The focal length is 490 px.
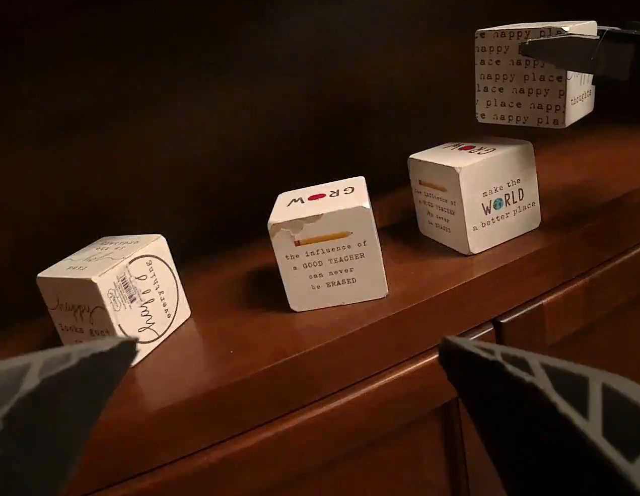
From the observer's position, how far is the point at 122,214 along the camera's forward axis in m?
0.540

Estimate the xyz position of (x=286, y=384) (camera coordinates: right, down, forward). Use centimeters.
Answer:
(-2.1, 9.0, 32.3)

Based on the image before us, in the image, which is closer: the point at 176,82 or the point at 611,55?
the point at 611,55

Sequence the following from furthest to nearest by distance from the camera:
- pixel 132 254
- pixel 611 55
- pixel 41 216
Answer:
pixel 41 216 > pixel 132 254 > pixel 611 55

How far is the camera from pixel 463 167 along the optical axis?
37.2 centimetres

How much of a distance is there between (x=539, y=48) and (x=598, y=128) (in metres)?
0.361

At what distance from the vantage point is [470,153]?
398mm

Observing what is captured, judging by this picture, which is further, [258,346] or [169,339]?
[169,339]

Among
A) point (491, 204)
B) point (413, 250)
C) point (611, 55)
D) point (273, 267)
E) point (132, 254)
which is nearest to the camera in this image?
point (611, 55)

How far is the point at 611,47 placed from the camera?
30.5cm

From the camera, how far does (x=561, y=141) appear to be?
2.040 ft

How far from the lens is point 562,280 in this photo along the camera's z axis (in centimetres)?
39.0

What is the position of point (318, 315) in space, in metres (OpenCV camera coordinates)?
(0.000, 0.050, 0.363)

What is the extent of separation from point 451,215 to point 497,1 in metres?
0.411

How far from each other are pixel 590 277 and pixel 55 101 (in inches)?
21.22

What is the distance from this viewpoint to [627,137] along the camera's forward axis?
22.60 inches

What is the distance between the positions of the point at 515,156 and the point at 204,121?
33.5 centimetres

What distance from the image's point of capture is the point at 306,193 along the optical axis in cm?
40.2

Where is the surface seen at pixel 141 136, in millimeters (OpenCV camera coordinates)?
(-197, -123, 523)

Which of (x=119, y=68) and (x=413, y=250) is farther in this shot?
(x=119, y=68)

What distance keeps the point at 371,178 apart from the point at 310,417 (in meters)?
0.381

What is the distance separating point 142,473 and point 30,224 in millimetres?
334

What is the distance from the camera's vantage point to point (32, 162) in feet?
1.605
